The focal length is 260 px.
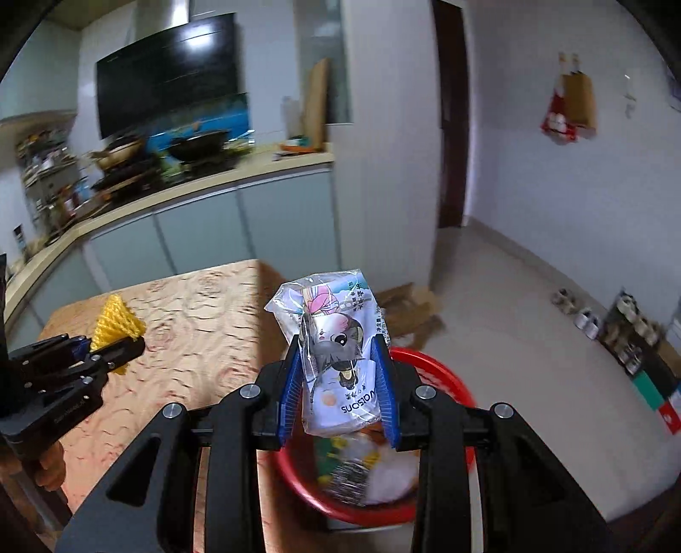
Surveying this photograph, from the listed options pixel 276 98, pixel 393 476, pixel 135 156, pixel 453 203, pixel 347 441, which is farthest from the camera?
pixel 453 203

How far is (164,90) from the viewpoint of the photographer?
86.3cm

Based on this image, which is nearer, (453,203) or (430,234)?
(430,234)

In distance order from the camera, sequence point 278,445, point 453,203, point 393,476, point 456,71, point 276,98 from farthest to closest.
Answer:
point 453,203
point 456,71
point 276,98
point 393,476
point 278,445

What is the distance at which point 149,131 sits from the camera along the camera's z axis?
3.308 ft

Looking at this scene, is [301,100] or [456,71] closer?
[301,100]

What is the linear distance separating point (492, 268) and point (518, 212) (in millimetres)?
516

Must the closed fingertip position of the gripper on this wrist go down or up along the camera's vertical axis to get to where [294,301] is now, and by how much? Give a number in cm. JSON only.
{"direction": "up", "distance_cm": 2.5}

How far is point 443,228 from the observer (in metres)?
2.120

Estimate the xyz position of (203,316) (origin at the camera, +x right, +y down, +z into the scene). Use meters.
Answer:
(-0.208, 0.057, 0.364)

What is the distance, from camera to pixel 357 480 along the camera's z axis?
21.4 cm

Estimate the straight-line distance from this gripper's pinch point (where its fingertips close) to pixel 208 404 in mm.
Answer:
209

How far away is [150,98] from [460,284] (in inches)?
81.89

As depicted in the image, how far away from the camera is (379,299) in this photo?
1059mm

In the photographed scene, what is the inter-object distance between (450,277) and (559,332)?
2.541ft

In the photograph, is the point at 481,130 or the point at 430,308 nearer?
the point at 430,308

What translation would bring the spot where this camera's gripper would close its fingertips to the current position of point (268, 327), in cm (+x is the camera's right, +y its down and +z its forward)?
(-10.7, 3.6, 25.3)

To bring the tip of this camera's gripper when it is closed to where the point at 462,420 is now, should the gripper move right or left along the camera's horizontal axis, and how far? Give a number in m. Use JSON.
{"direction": "right", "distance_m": 0.034}

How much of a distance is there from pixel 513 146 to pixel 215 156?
192.1cm

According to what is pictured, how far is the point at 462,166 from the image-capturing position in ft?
6.103

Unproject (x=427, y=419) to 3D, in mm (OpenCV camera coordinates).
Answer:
(27, 42, 67)

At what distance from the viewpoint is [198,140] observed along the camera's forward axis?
34.15 inches

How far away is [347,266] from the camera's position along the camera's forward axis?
1.171 m

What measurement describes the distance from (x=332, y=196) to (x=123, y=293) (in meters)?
0.851

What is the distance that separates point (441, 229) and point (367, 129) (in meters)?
1.641

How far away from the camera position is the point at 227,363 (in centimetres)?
29.1

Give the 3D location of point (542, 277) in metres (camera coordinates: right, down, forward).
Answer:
(1.439, -0.017, 1.438)
